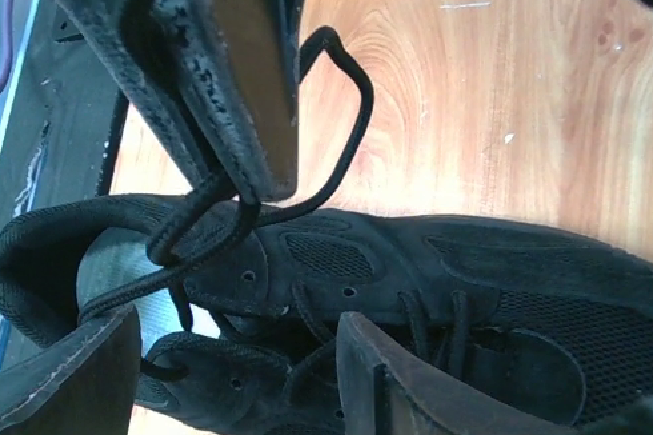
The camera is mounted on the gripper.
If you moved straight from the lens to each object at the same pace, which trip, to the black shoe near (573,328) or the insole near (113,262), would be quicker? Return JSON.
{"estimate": "the black shoe"}

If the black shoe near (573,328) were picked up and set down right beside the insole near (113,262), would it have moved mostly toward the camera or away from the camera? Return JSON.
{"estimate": "away from the camera"}

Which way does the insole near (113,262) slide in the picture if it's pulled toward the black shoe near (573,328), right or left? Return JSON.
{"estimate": "right"}

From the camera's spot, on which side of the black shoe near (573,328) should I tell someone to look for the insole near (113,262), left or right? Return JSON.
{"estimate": "left"}

